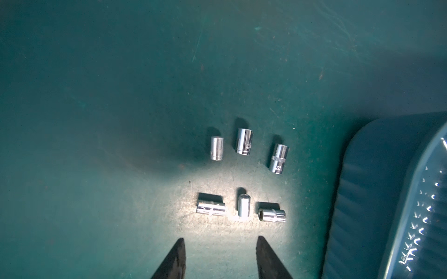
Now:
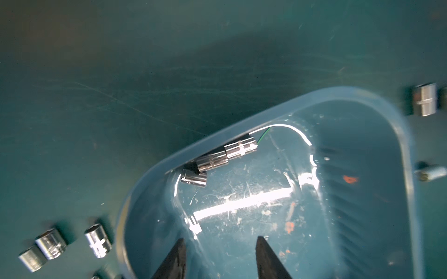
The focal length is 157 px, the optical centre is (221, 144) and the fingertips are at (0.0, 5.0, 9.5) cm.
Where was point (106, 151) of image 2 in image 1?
[324, 86]
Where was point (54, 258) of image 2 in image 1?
[242, 154]
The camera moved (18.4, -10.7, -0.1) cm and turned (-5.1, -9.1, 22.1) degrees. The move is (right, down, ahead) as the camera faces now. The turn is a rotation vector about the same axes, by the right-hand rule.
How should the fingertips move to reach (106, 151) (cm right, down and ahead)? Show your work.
Match in image 1: (324, 86)
Lens distortion: small
With the camera's turn undone = (324, 86) rotated by (5.1, 9.1, -22.1) degrees = (331, 15)
Disparity in x = 331 - 106 = 225 px
Pixels from centre = 331 - 221 = 110 px
Depth = (focal length * move right - pixels from centre * move ahead) / disparity = (157 * 18.4 - 110 * (-0.1)) / 225 = (2888.8 - (-11)) / 225 = 2899.8 / 225 = 12.9 cm
Right of the camera = (x - centre x) * depth / focal length = (106 - 221) * 12.9 / 157 = -9.4 cm
Down from the camera = (y - centre y) * depth / focal length = (151 - 144) * 12.9 / 157 = 0.6 cm
Offset = (right, down, depth) - fingertips = (-9.4, 0.6, 12.9) - (0.0, 5.0, 9.5) = (-9.4, -4.4, 3.4) cm
Would the fingertips close on that exact spot? no
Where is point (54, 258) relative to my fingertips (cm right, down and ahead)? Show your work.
Match in image 1: (242, 154)
Lens distortion: small
With the camera's turn undone = (242, 154) rotated by (5.1, 9.1, -22.1) degrees = (267, 127)
Disparity in x = 267 - 54 = 213 px
Pixels from centre = 267 - 221 = 46 px
Depth = (focal length * move right - pixels from centre * move ahead) / disparity = (157 * 18.4 - 46 * (-0.1)) / 213 = (2888.8 - (-4.6)) / 213 = 2893.4 / 213 = 13.6 cm
Right of the camera: about -14.7 cm
Down from the camera: about 9.3 cm
Offset = (right, down, depth) - fingertips = (-14.7, 9.3, 13.6) - (0.0, 5.0, 9.5) = (-14.7, 4.3, 4.1) cm
Would the fingertips close on that exact spot? no
